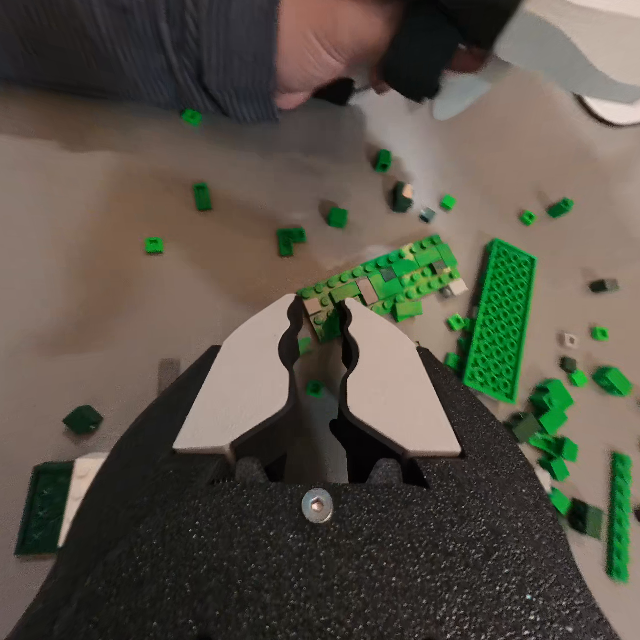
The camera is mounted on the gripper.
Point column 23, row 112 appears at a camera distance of 5.9 inches.
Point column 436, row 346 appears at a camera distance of 6.2 inches.
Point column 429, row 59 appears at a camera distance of 3.8 inches.
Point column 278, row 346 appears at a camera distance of 3.6 inches.
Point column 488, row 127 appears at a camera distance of 7.8 inches.
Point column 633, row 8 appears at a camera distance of 3.0 inches.
